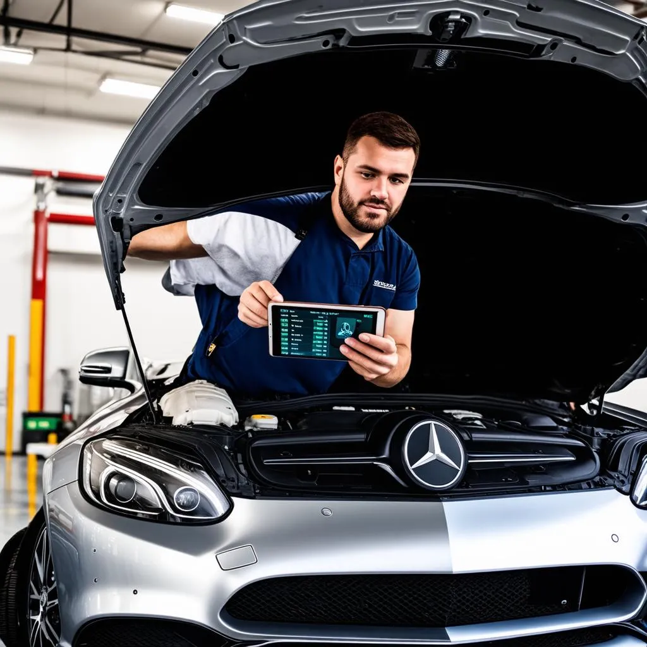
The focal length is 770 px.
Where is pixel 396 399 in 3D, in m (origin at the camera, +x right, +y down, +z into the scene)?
(0.23, 0.24, 2.45)

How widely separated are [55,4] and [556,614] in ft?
23.6

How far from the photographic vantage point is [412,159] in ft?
7.90

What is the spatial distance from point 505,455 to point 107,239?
1.20 metres

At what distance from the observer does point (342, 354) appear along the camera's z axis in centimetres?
220

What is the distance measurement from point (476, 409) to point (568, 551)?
0.81 meters

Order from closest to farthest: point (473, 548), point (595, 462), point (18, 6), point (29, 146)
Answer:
point (473, 548) → point (595, 462) → point (18, 6) → point (29, 146)

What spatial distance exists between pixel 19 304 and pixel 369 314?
762cm

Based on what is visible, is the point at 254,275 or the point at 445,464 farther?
the point at 254,275

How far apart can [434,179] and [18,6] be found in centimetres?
629

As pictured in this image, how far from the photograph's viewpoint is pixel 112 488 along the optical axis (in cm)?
171

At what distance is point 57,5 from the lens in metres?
7.21

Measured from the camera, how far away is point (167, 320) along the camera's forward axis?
9.51 metres

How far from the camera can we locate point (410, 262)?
8.87ft

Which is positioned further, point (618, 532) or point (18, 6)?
point (18, 6)

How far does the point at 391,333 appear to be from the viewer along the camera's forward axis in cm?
266

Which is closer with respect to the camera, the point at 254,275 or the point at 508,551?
the point at 508,551

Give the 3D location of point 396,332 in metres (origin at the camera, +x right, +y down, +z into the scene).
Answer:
(0.25, 0.03, 2.68)

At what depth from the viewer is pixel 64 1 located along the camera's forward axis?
711 centimetres

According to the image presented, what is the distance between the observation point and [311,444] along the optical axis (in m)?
1.93

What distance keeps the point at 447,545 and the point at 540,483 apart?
0.37 meters

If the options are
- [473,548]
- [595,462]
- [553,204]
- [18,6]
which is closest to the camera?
[473,548]

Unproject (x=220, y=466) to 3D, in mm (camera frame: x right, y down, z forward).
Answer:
(-231, 322, 1737)
